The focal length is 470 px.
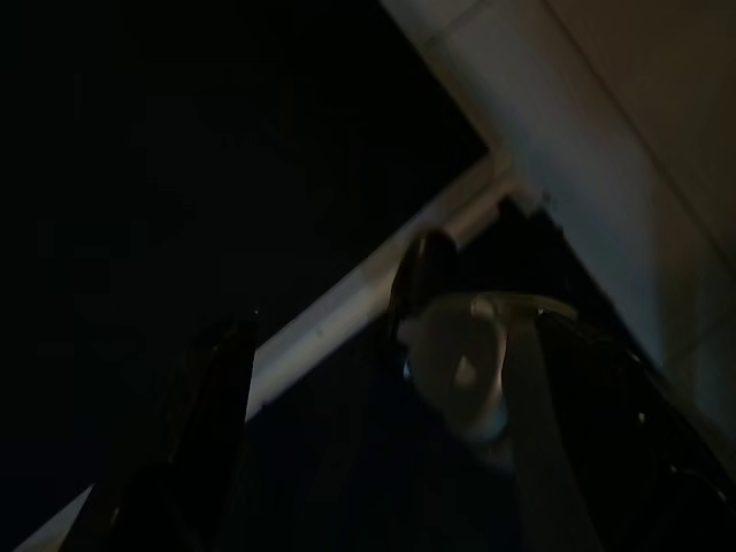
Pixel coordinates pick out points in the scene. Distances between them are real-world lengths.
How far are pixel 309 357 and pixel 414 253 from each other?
199 millimetres

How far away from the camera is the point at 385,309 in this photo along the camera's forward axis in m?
0.639

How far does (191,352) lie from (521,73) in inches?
26.85

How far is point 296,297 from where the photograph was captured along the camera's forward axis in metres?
0.621

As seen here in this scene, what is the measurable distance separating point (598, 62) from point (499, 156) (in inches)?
8.32

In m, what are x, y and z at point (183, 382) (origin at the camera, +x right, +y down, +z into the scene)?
(-0.031, 0.018, 0.076)

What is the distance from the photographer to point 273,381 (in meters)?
0.628

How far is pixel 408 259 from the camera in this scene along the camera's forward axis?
62.4 centimetres

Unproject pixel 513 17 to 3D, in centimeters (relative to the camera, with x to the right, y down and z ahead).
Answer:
(19.5, -36.1, 64.6)

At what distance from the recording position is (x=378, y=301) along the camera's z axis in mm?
635

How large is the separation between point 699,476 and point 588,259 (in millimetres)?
670

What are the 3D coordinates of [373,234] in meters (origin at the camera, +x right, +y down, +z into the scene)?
(-0.001, -0.056, 0.628)

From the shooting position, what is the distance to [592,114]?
66.9 centimetres

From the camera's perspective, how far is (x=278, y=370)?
0.628 m

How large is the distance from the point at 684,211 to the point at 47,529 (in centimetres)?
100.9

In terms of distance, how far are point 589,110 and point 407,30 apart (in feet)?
0.934

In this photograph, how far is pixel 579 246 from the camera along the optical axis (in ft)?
2.199

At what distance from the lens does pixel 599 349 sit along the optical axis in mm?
86
